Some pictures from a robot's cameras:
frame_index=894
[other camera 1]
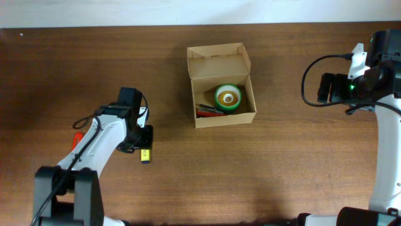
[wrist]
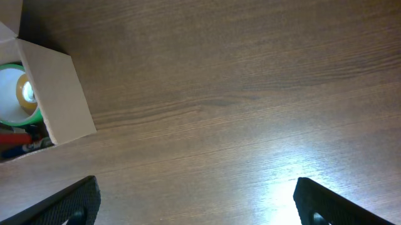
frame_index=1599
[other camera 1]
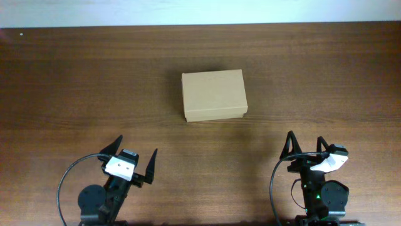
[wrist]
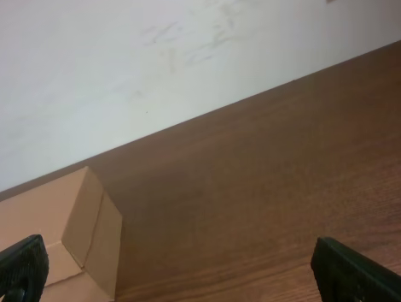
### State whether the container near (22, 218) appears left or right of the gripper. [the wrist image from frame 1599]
left

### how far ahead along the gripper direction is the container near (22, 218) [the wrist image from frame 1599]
about 175 millimeters

